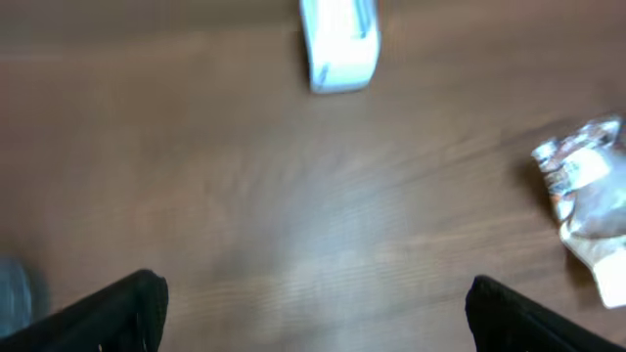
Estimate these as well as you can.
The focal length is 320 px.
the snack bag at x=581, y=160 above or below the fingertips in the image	Above.
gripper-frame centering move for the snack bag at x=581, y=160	13.0 inches to the right / 3.2 inches down.
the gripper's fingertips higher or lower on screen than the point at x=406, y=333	Higher.
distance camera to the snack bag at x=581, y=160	15.3 inches.
